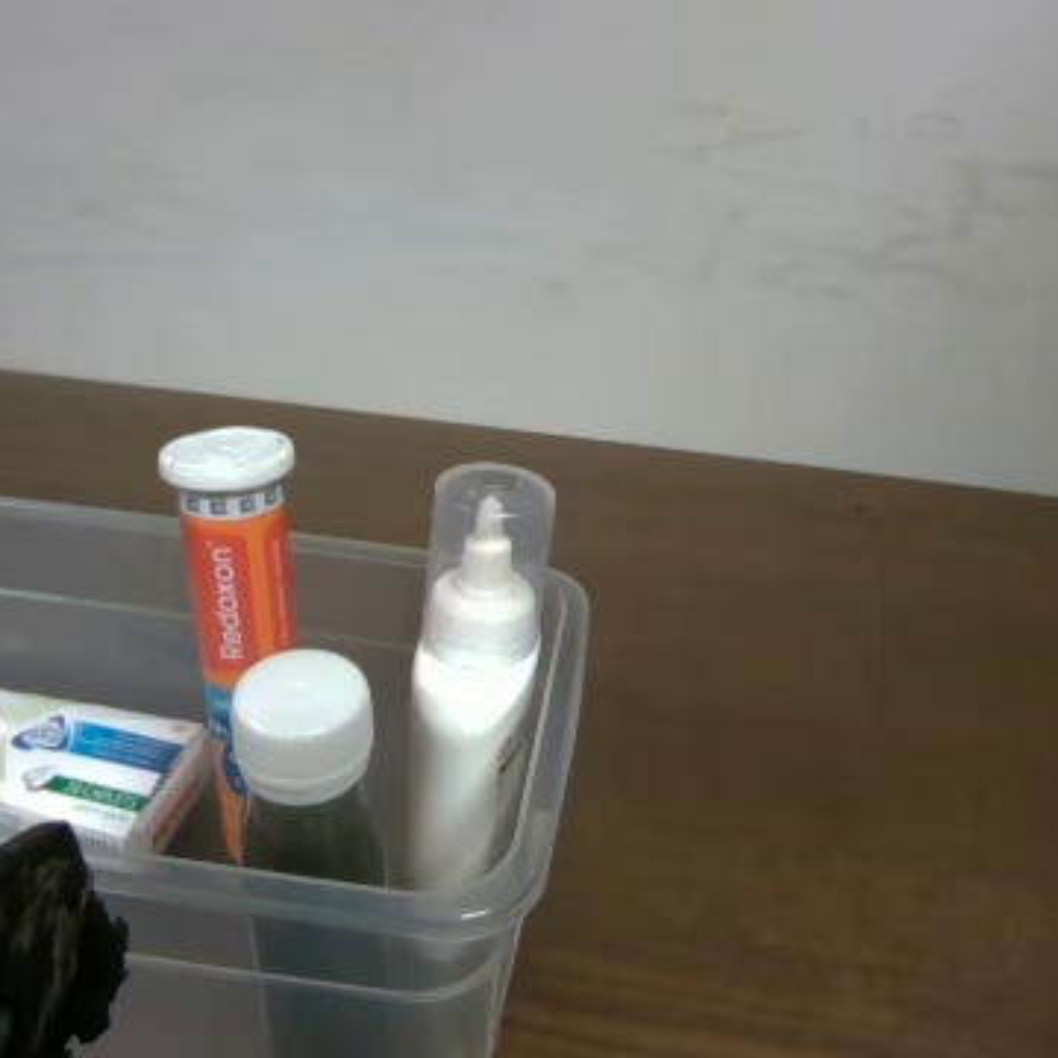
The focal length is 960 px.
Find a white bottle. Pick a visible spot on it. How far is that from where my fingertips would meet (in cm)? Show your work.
Where the fingertips would meet: pixel (544, 876), depth ≈ 9.5 cm
White bottle: pixel (480, 645), depth ≈ 23.9 cm
Ahead = object depth - fingertip depth = 23.9 - 9.5 = 14.4 cm
Right of the fingertips ≈ -1.6 cm
Down from the fingertips ≈ -0.5 cm
Distance = √(ahead² + right² + down²) = √(14.4² + (-1.6)² + (-0.5)²) = 14.5 cm
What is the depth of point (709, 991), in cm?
28.0
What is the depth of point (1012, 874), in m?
0.328
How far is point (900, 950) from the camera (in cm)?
29.7
